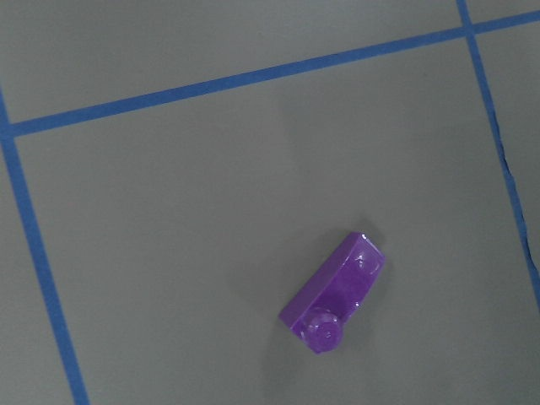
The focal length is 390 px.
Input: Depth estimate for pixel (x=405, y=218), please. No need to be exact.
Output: Roughly 343 mm.
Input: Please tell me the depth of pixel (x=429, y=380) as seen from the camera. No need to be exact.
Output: Roughly 342 mm.
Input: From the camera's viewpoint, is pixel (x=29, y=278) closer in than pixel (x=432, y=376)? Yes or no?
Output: Yes.
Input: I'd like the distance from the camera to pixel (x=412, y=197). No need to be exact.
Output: Roughly 345 mm.
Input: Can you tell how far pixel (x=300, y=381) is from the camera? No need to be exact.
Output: Roughly 319 mm.
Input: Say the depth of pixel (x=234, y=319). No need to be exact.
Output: Roughly 310 mm.
